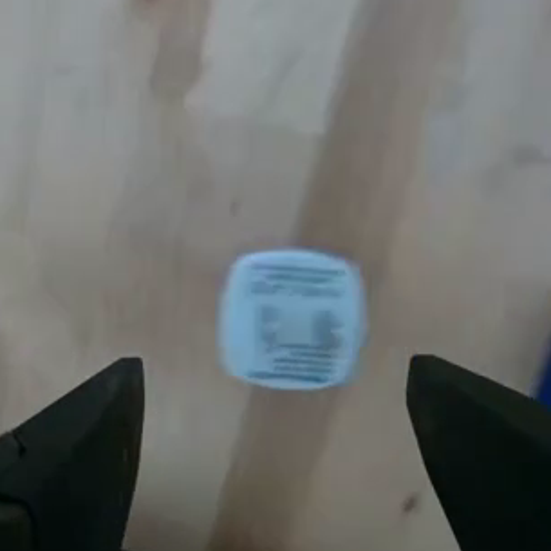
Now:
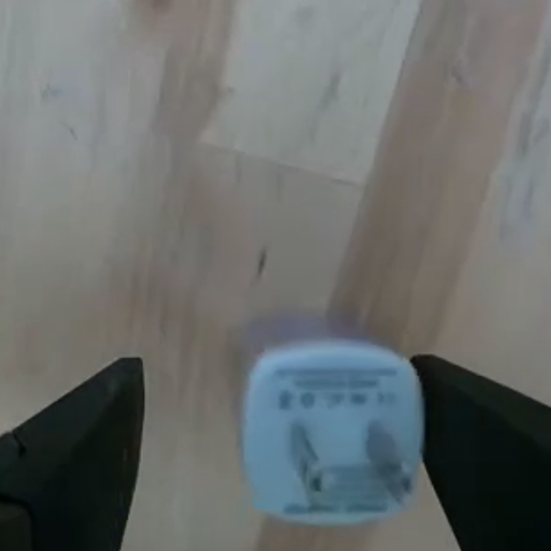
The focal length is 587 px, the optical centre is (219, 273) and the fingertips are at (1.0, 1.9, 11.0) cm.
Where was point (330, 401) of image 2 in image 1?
[290, 293]
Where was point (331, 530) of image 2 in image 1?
[296, 396]
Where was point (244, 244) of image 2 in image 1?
[222, 188]
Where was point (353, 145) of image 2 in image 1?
[308, 103]
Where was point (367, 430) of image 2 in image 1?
[321, 316]
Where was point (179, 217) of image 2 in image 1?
[169, 169]
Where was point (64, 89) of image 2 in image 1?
[76, 68]
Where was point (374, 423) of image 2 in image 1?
[327, 313]
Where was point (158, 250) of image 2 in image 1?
[153, 196]
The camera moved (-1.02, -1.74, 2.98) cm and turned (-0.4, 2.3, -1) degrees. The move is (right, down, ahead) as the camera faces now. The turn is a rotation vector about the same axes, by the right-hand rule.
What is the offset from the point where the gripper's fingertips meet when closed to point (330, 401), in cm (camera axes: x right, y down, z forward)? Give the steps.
Match in image 1: (290, 293)
Lens distortion: small
Corrected for the turn = (290, 293) rotated by (0.4, -2.3, 1) degrees = (266, 290)
Shift in y = 290 - 401 = -111 px
Pixels from centre = 290 - 273 = 17 px
Depth = (focal length * move down - pixels from centre * move ahead) / shift = (587 * (-1.74) - 17 * 2.98) / (-111) = (-1021.38 - 50.66) / (-111) = -1072.04 / (-111) = 9.7 cm
Right of the camera = (x - centre x) * depth / focal length = (330 - 219) * 9.7 / 587 = 1.8 cm
Down from the camera = (y - centre y) * depth / focal length = (401 - 273) * 9.7 / 587 = 2.1 cm
Offset = (right, down, depth) - fingertips = (1.8, 2.1, 9.7) - (1.0, 1.9, 11.0) = (0.8, 0.2, -1.3) cm
Between the fingers? yes
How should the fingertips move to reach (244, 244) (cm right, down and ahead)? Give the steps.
Match in image 1: (222, 188)
Lens distortion: small
Corrected for the turn = (222, 188) rotated by (0.4, -2.3, 1) degrees = (200, 184)
Shift in y = 184 - 244 = -60 px
Pixels from centre = 184 - 273 = -89 px
Depth = (focal length * move down - pixels from centre * move ahead) / shift = (587 * (-1.74) - (-89) * 2.98) / (-60) = (-1021.38 - (-265.22)) / (-60) = -756.16 / (-60) = 12.6 cm
Right of the camera = (x - centre x) * depth / focal length = (244 - 219) * 12.6 / 587 = 0.5 cm
Down from the camera = (y - centre y) * depth / focal length = (244 - 273) * 12.6 / 587 = -0.6 cm
Offset = (right, down, depth) - fingertips = (0.5, -0.6, 12.6) - (1.0, 1.9, 11.0) = (-0.5, -2.5, 1.6) cm
Between the fingers? no
